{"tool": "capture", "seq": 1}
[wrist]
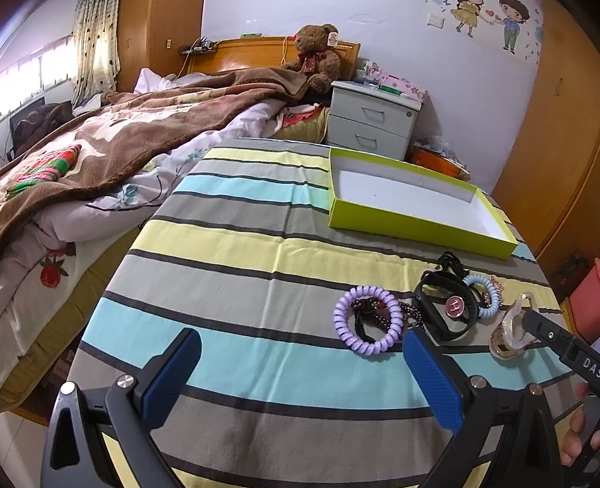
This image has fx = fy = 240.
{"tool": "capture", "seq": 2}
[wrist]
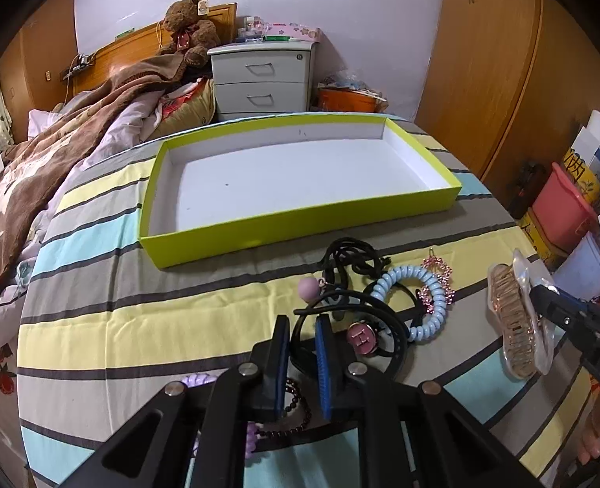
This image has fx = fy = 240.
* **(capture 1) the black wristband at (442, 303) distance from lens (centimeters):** 19.6
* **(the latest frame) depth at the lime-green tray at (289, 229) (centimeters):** 16.9
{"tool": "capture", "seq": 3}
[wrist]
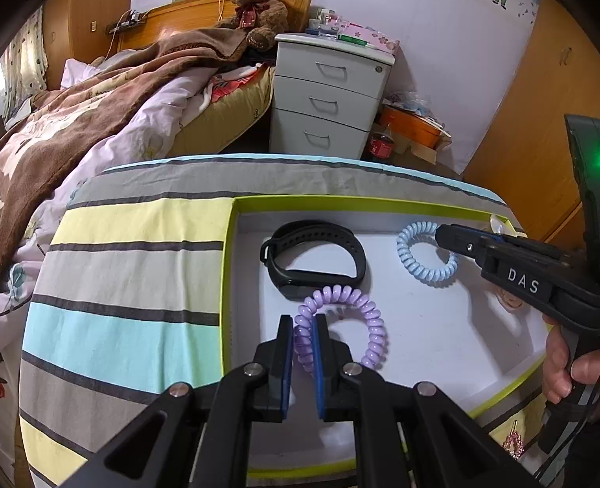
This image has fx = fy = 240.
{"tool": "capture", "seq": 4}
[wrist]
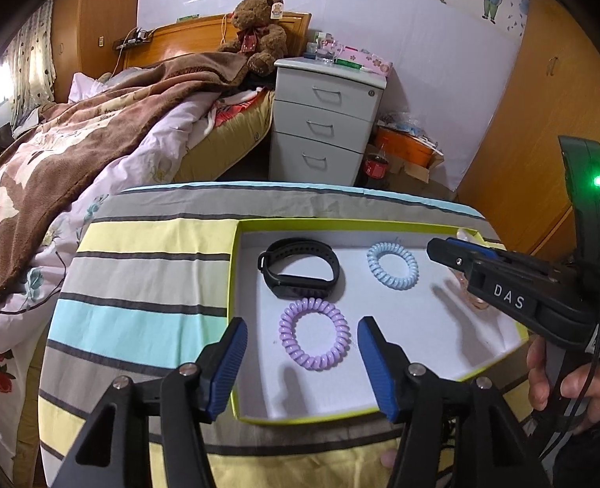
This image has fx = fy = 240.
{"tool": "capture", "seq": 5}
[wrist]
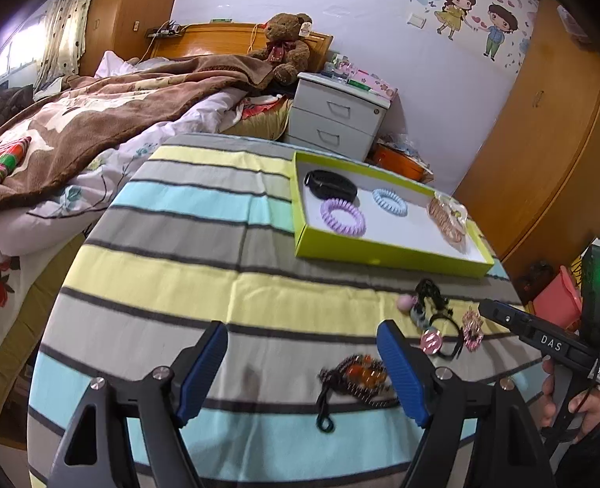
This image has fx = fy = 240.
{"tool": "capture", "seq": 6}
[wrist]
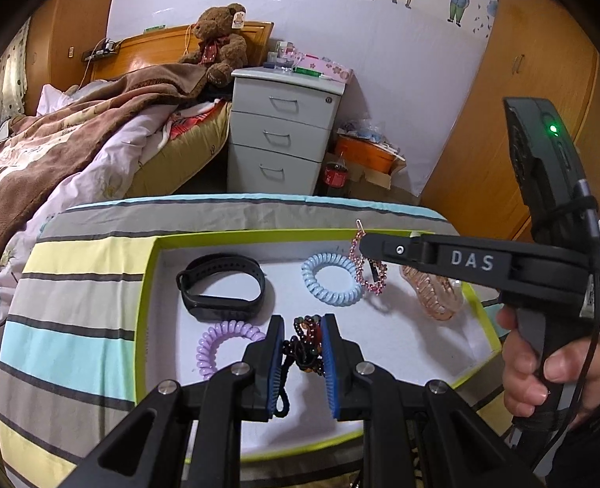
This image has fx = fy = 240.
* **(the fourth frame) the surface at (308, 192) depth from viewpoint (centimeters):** 28.1
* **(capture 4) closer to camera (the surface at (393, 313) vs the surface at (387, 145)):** surface at (393, 313)
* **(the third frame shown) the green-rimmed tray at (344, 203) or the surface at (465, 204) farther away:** surface at (465, 204)
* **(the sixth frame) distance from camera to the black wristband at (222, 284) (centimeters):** 18.1
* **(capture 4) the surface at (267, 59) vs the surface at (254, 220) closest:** surface at (254, 220)
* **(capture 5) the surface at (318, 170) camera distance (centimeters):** 29.9
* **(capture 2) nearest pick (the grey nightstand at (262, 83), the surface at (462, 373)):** surface at (462, 373)
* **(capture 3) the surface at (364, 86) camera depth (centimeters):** 67.3
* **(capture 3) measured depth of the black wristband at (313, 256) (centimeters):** 16.4
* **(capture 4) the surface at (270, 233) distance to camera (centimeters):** 20.7
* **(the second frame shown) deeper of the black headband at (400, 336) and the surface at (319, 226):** surface at (319, 226)
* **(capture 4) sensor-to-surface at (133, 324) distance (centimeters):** 15.2
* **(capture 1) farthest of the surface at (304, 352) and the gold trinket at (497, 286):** gold trinket at (497, 286)
